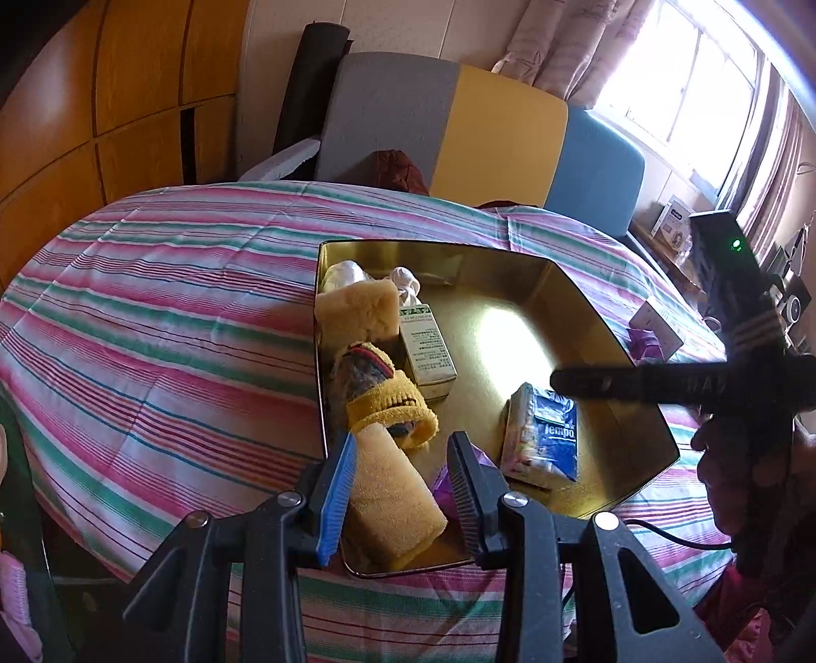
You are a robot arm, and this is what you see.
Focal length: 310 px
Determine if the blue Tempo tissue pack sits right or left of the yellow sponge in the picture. right
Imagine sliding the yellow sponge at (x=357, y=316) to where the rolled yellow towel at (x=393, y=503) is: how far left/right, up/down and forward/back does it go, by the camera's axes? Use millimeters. right: 25 mm, then down: 92 mm, then back: 76 mm
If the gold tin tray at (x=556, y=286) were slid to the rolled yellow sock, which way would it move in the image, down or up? down
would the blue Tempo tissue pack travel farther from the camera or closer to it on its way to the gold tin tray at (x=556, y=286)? farther
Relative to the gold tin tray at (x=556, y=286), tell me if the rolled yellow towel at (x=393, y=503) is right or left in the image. left
